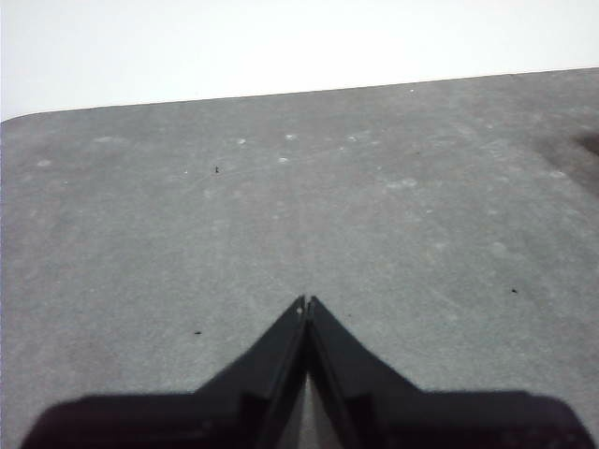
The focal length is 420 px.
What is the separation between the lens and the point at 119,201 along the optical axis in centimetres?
42.7

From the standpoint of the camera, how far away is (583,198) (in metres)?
0.393

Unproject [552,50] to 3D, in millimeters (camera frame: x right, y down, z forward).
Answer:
(439, -311, 760)

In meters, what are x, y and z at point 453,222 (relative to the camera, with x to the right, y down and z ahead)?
(0.127, -0.002, 0.369)

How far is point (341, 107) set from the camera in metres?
0.653

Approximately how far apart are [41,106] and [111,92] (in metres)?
0.113

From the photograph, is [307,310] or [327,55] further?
[327,55]

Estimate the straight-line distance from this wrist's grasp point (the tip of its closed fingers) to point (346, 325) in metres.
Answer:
0.149

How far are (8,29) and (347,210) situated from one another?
1.960 ft

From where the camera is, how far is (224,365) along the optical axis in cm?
25.3

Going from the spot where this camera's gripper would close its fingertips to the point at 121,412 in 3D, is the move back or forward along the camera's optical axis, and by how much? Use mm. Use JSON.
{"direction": "back", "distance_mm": 78}

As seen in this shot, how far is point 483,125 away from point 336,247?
1.083ft

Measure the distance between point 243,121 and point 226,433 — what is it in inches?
23.54

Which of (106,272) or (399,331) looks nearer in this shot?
(399,331)

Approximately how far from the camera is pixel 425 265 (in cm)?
32.3

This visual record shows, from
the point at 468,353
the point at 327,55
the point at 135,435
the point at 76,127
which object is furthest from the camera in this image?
the point at 327,55

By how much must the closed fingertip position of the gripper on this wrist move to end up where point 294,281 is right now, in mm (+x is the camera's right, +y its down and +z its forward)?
(-9, 15, 181)

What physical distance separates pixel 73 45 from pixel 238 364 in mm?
720

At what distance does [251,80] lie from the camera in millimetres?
712

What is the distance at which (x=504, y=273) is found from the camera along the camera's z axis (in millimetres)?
310

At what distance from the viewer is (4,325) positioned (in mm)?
287

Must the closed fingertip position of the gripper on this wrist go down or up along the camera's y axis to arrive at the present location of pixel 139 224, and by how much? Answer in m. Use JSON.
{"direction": "up", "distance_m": 0.027}

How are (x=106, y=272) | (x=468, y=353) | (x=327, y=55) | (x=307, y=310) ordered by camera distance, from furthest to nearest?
(x=327, y=55) > (x=106, y=272) > (x=468, y=353) > (x=307, y=310)

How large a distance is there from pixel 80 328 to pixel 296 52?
56.2 cm

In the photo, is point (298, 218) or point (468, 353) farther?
point (298, 218)

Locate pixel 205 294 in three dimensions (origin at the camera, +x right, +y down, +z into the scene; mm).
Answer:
(-73, 50, 306)

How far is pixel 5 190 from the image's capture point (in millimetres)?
456
